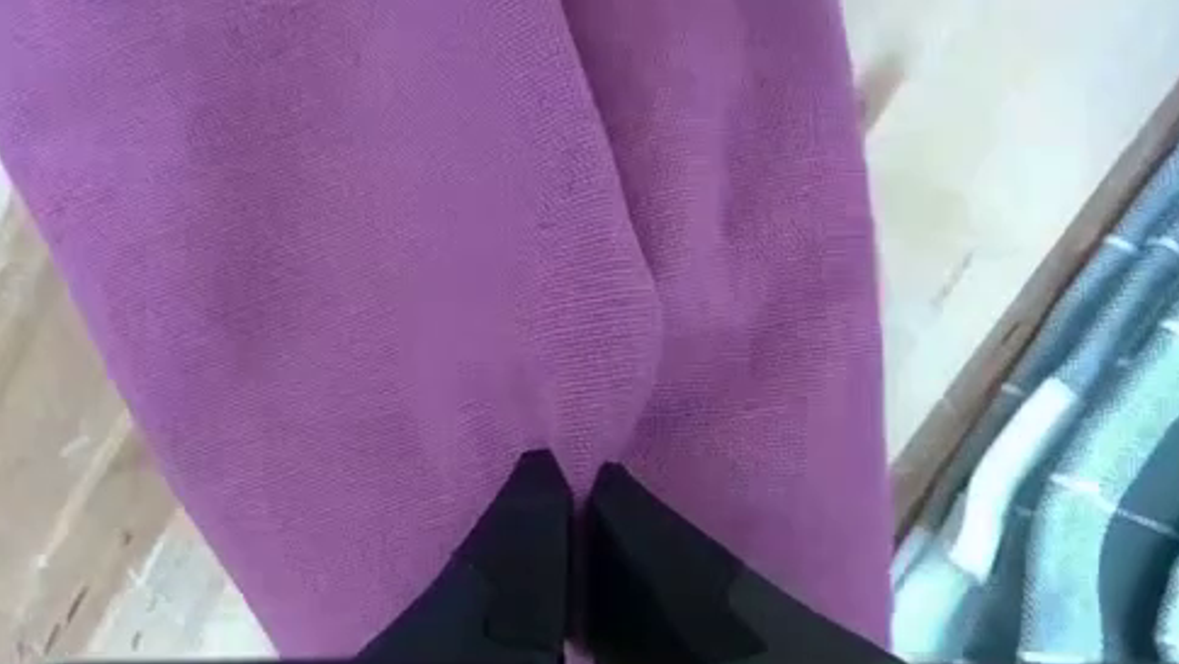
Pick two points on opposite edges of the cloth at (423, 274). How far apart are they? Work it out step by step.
Physical size ≈ 12.8 cm
Opposite edges: (70, 285), (872, 261)
Size in the image = sqrt((872 - 70)^2 + (285 - 261)^2) = 802 px
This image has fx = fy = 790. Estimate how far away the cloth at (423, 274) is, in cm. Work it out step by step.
Depth = focal length * physical size / size in the image = 790 * 12.8 / 802 = 12.6 cm
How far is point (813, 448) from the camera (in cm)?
12.4
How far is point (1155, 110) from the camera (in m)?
0.149
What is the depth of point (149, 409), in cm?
12.7
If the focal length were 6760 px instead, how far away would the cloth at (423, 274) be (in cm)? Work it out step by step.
Depth = focal length * physical size / size in the image = 6760 * 12.8 / 802 = 107.9 cm
